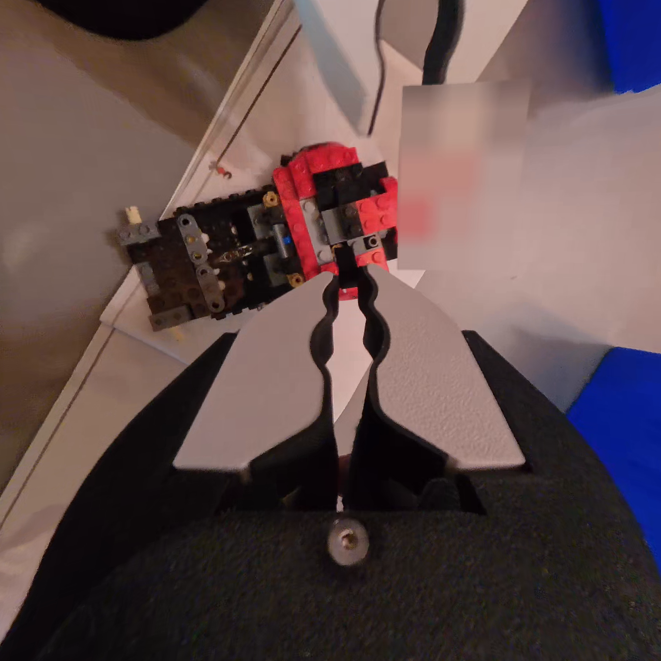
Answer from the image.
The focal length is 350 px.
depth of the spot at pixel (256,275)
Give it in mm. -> roughly 178 mm
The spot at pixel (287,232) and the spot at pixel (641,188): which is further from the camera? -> the spot at pixel (641,188)
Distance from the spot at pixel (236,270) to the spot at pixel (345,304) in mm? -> roughly 59 mm
